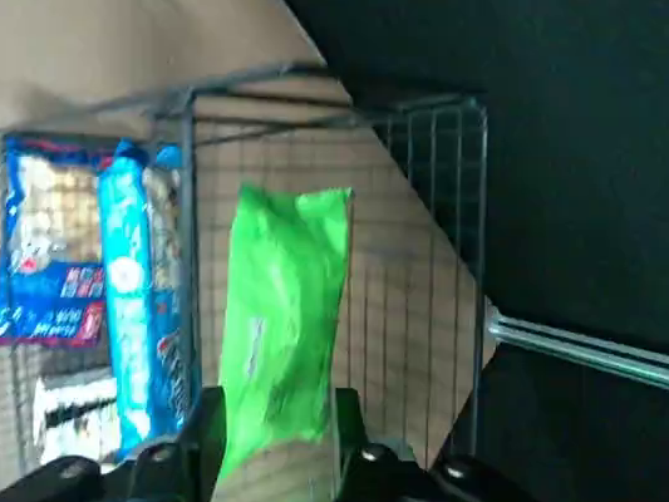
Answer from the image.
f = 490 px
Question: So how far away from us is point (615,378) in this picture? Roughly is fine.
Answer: 80 cm

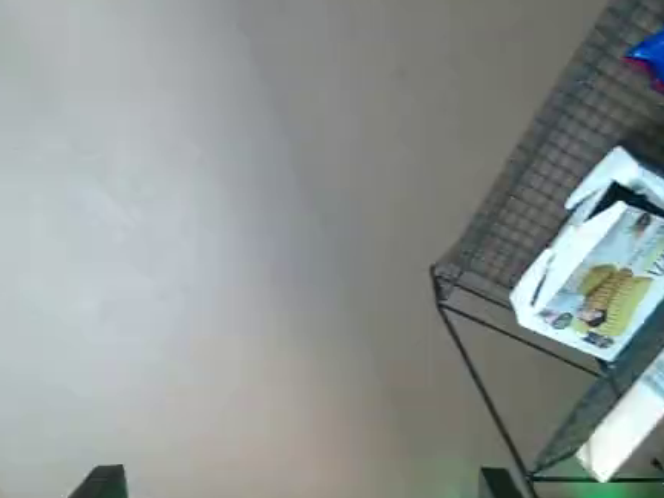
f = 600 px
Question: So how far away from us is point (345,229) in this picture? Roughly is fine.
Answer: 53 cm

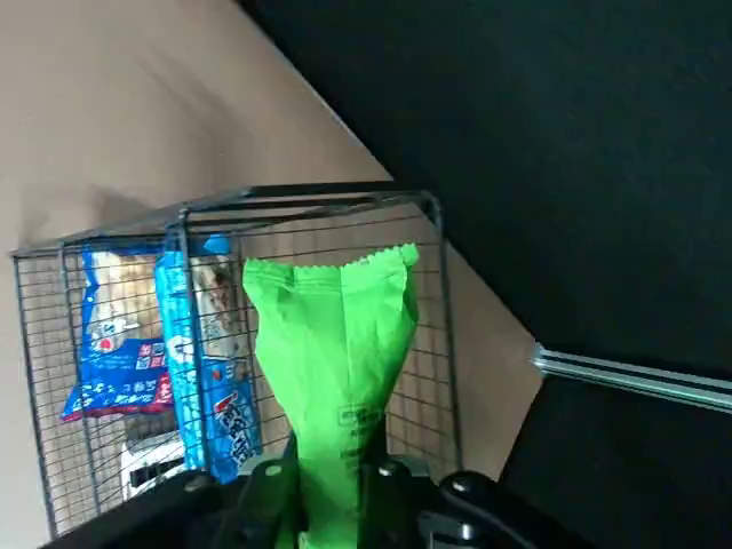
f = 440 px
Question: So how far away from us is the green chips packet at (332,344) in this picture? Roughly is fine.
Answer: 13 cm

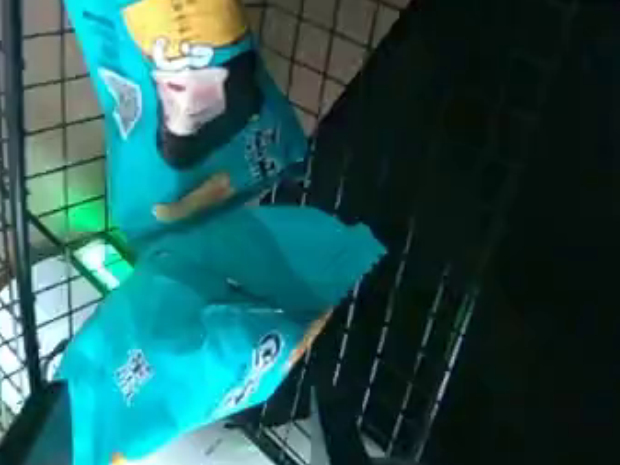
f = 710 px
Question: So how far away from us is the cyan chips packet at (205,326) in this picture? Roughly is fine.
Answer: 16 cm

